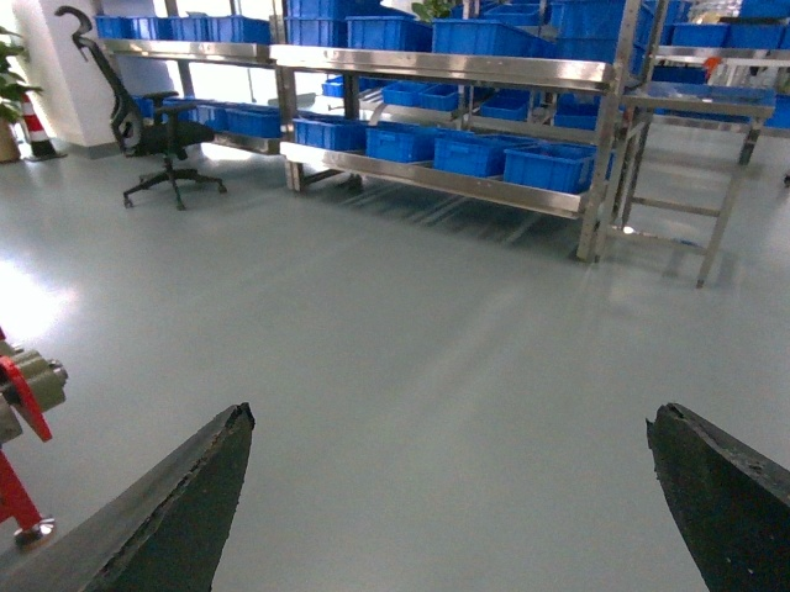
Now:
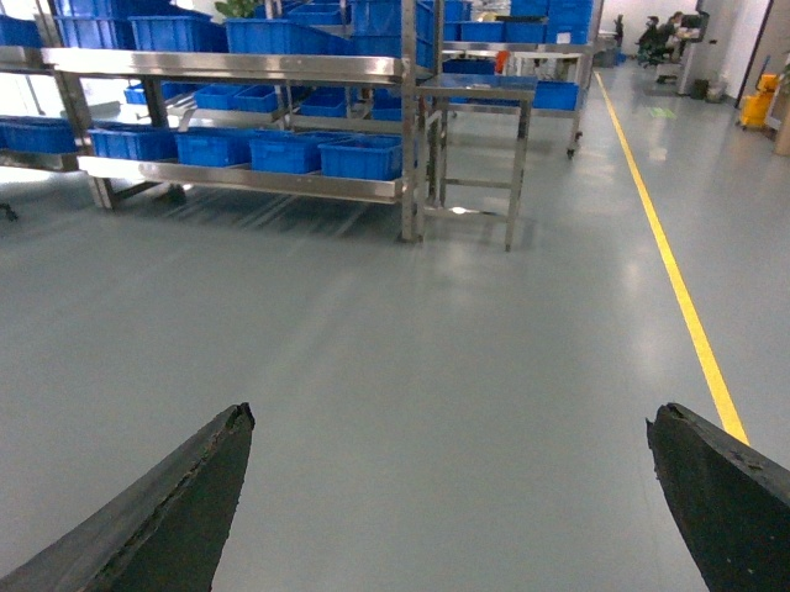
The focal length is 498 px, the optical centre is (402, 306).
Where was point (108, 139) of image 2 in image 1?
[308, 128]
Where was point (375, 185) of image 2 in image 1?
[558, 197]
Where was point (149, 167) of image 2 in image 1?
[339, 156]
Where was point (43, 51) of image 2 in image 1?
[271, 47]
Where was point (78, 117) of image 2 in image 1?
[286, 107]
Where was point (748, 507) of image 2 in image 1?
on the gripper
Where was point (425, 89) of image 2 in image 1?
[633, 98]
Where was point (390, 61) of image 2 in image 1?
[600, 66]
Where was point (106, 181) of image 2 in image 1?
[299, 166]
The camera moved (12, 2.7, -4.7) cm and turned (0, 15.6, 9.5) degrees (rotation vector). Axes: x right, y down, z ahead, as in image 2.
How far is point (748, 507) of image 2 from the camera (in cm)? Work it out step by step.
Match in image 1: it moves with the camera, so can't triangulate
Depth by eye ≈ 7.5 cm
